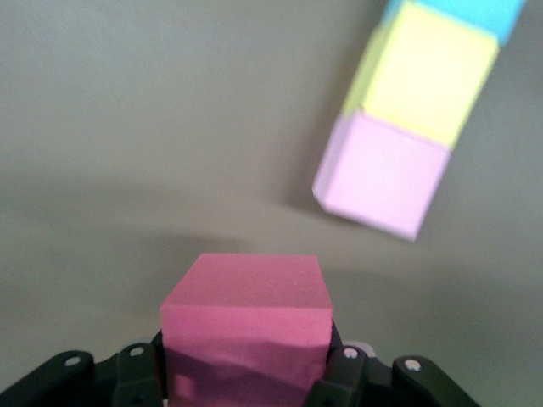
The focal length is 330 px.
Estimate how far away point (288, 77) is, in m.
0.241
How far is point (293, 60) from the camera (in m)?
0.239
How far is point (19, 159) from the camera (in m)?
0.249
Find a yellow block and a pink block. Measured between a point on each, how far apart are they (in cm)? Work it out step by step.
Yellow block: at (427, 64), depth ≈ 18.8 cm
Pink block: at (248, 317), depth ≈ 10.8 cm
Gap across the image ≈ 15.3 cm
Depth gap = 18.8 − 10.8 = 8.0 cm
Straight-line distance = √(gap across the image² + depth gap²) = √(15.3² + 8.0²) = 17.3 cm
